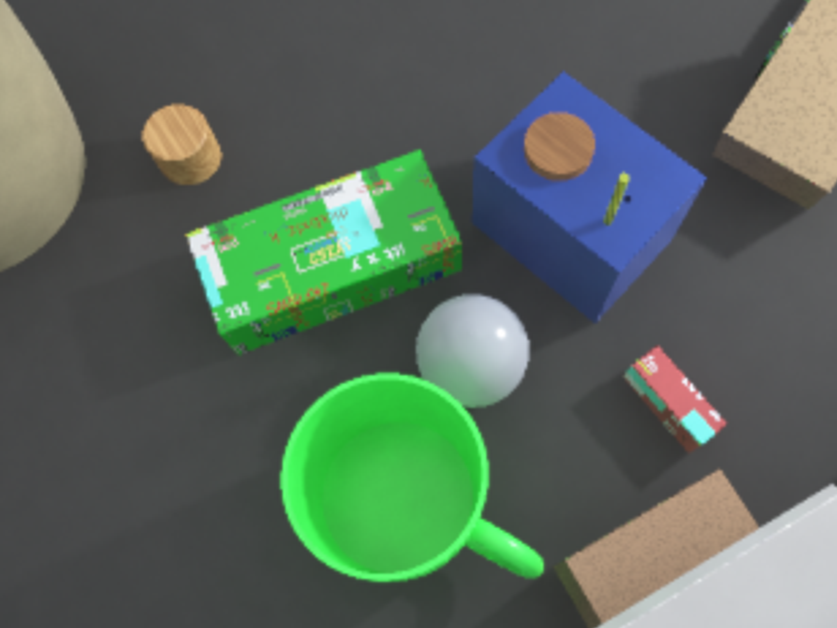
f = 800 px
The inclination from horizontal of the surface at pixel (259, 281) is 0°.
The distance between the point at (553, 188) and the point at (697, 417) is 13.4 centimetres.
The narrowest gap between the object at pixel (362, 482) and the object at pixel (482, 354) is 0.9 centimetres.
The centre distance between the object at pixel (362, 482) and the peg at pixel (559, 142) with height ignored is 17.8 centimetres.
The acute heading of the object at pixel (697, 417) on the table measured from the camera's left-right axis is 53°.
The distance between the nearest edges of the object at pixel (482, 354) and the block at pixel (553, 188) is 3.6 centimetres.
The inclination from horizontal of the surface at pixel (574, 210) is 0°.
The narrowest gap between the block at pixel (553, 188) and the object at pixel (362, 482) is 9.8 centimetres.
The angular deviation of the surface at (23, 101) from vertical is 2°.
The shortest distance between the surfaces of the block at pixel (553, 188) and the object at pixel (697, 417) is 3.2 centimetres.
